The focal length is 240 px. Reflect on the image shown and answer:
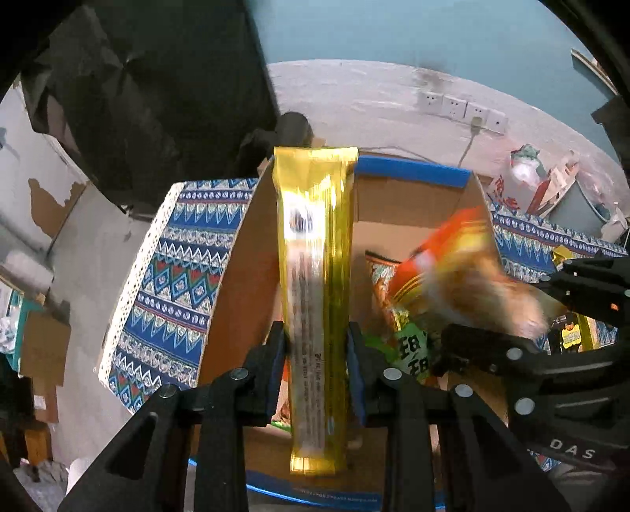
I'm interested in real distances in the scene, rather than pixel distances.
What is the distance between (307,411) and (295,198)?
0.334 ft

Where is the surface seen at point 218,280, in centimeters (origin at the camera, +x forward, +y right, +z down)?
(31.1, -13.0, 2.1)

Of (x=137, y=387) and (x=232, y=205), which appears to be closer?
(x=137, y=387)

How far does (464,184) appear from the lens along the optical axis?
0.689ft

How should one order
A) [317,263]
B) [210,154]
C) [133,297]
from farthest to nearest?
[210,154], [133,297], [317,263]

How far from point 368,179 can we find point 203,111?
0.472m

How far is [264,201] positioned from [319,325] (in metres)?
0.172

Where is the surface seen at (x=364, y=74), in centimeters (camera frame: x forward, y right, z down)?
(56.7, 15.8, -59.4)

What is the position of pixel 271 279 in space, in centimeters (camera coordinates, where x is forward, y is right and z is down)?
(27.0, -4.8, 1.7)

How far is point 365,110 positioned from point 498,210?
617 millimetres

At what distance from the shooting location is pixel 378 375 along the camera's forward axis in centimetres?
7.8

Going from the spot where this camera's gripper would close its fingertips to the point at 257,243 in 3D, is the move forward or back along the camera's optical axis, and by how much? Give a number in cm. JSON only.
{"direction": "forward", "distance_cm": 10.2}

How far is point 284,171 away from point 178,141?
48.2 centimetres

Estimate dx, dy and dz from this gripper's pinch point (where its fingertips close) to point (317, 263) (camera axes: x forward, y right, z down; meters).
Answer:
(-0.027, 0.002, -0.035)

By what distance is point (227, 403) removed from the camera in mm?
62

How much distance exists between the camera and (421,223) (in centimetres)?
28.8

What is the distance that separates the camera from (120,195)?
0.670m

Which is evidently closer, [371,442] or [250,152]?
[371,442]

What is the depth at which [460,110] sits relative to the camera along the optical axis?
0.559 meters

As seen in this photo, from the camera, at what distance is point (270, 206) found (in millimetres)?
254

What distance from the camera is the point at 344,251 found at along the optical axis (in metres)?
0.106

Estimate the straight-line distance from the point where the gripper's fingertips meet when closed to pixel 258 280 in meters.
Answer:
0.125

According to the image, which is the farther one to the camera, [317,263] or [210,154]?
[210,154]

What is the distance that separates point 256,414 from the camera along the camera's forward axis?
2.55 inches

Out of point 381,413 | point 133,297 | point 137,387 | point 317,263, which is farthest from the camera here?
point 133,297

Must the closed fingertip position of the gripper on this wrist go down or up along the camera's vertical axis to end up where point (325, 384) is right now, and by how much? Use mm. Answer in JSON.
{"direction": "down", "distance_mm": 21}

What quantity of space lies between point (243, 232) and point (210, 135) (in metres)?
0.473
